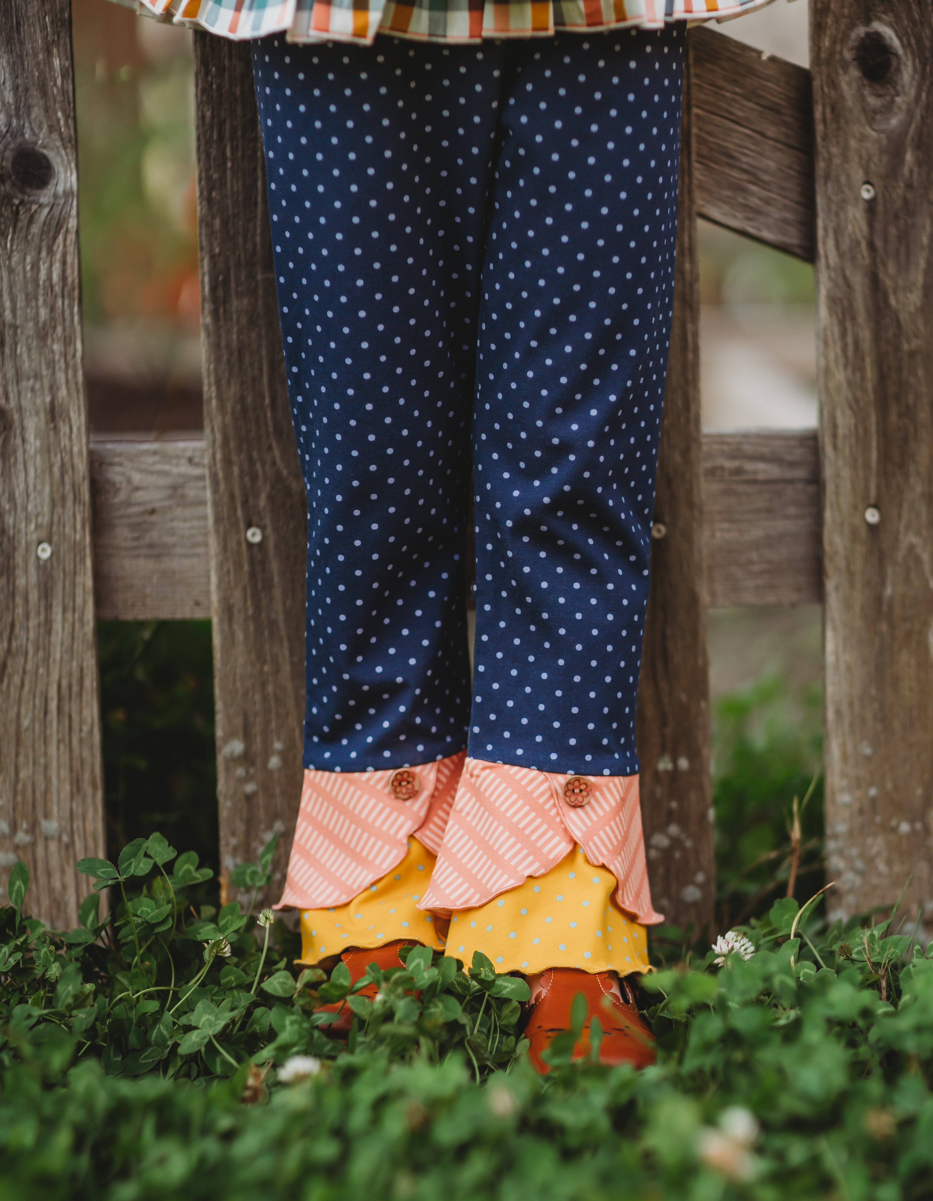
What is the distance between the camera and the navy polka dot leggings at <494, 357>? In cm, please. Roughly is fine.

84cm

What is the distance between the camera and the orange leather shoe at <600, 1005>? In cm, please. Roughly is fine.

79cm

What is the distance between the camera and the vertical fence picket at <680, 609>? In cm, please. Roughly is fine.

98cm

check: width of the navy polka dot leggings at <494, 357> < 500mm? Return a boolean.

true

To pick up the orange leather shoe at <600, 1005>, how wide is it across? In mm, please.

66mm

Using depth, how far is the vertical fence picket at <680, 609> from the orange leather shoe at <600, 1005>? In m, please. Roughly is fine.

0.29m

